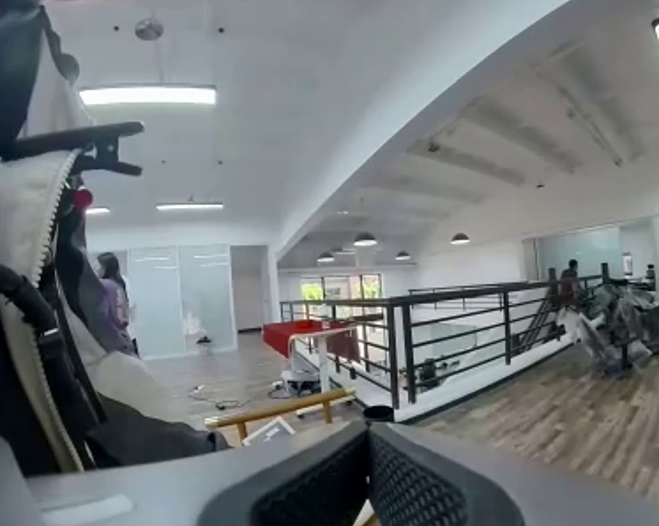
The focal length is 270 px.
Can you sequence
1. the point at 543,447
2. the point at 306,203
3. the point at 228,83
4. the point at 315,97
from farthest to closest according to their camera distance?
the point at 306,203 → the point at 315,97 → the point at 228,83 → the point at 543,447

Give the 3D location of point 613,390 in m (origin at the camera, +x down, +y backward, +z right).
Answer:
(1.076, -1.363, 2.435)

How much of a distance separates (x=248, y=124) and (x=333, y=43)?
1911 mm

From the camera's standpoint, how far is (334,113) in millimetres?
2882

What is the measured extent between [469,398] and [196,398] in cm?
292.8

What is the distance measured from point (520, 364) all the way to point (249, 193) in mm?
5979

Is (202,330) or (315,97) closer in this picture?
(315,97)

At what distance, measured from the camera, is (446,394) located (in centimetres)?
205.1

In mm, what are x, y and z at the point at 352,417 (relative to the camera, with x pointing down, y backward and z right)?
(1321, -2058, 167)

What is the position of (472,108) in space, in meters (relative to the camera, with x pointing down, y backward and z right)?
(-2.292, -3.261, 1.969)

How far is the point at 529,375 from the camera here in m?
2.214

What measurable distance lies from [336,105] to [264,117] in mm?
1404

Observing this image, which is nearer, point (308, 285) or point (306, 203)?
point (306, 203)

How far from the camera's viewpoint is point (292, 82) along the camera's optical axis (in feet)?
9.934

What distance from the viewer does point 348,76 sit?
2.506m

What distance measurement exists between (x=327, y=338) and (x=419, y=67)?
7.354 ft

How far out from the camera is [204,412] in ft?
7.748

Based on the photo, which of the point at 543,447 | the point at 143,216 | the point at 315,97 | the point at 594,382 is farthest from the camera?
the point at 143,216

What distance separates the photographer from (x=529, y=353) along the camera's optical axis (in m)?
2.664

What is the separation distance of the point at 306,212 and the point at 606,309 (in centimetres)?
500.4

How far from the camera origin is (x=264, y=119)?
3.761 metres

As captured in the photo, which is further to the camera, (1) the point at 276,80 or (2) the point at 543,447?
(1) the point at 276,80

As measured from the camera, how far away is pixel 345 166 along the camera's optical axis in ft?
8.453
